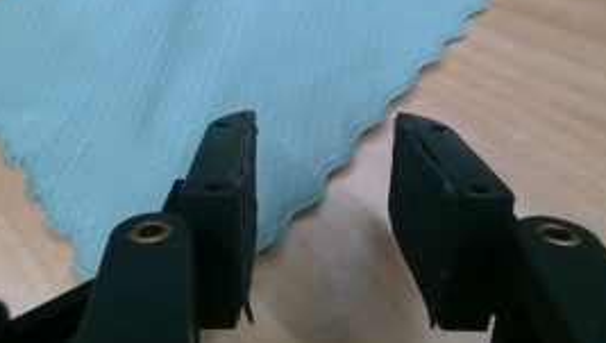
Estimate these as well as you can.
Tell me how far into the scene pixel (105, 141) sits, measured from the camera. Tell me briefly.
Estimated at 5.1 inches.
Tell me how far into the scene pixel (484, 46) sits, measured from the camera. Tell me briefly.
Around 5.6 inches.
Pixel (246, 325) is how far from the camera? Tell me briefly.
Somewhere near 4.2 inches.
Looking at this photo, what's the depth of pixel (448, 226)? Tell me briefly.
About 2.8 inches.
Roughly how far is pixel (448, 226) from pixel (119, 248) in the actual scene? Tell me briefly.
1.8 inches
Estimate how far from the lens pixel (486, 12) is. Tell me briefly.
Maybe 5.9 inches.
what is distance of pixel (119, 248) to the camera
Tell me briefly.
Close to 2.5 inches.
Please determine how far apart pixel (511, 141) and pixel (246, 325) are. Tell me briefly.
Approximately 3.1 inches.
